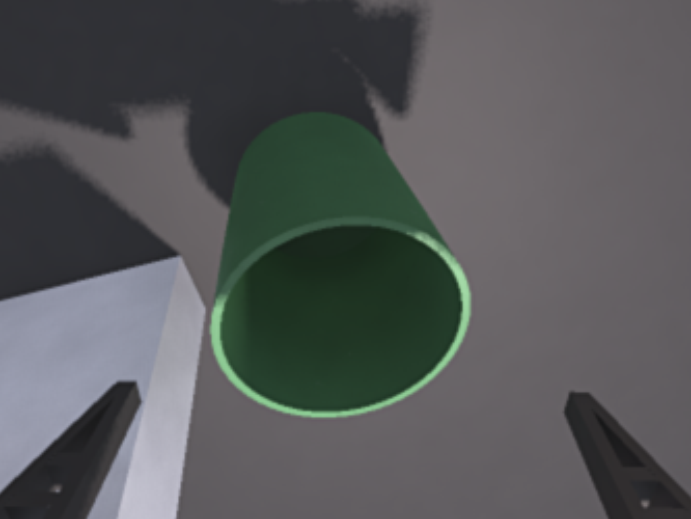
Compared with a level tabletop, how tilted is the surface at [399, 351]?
89 degrees
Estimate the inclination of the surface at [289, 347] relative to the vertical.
2 degrees
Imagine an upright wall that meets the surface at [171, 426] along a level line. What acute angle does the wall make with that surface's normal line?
90 degrees
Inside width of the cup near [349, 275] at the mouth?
7.4cm
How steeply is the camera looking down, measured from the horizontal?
55 degrees
